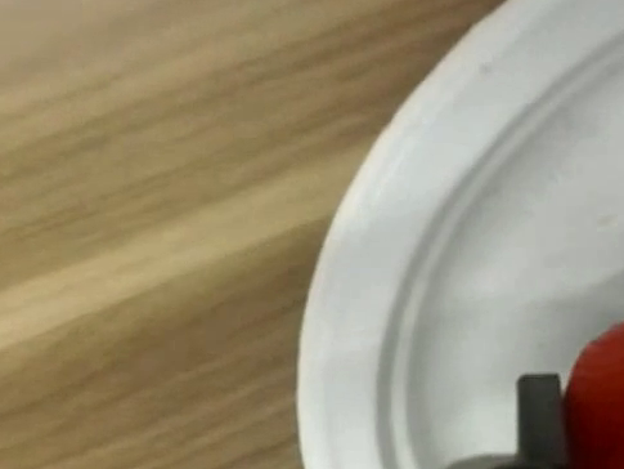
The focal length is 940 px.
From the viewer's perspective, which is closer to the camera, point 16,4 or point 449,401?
point 16,4

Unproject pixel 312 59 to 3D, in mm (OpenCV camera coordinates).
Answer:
(1, -33, 186)

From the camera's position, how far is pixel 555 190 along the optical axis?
18.6 cm

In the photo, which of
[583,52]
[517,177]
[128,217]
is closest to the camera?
[583,52]

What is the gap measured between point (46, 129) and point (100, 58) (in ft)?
0.061

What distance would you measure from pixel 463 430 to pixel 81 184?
0.316 feet

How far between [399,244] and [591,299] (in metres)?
0.050

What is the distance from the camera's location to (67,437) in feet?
0.755

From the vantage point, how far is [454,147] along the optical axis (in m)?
0.167

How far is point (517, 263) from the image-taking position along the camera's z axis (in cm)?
19.4

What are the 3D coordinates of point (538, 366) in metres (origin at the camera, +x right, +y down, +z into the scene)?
(0.050, 0.030, 0.207)

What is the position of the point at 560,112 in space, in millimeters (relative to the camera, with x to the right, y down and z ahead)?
(45, -23, 170)

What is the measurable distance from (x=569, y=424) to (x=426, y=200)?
4.8cm

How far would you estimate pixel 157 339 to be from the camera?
0.216 metres

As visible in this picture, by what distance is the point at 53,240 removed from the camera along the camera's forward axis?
20.9cm

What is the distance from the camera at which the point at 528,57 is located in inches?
6.19

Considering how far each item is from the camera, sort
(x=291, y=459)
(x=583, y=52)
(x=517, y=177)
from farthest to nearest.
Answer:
1. (x=291, y=459)
2. (x=517, y=177)
3. (x=583, y=52)

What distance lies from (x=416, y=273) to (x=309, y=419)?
0.039 m

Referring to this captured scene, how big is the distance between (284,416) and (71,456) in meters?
0.051

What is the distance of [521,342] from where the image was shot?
204 millimetres

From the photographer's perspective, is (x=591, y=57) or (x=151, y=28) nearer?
(x=591, y=57)

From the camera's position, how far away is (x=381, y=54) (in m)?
0.184

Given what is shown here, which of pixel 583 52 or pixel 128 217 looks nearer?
pixel 583 52
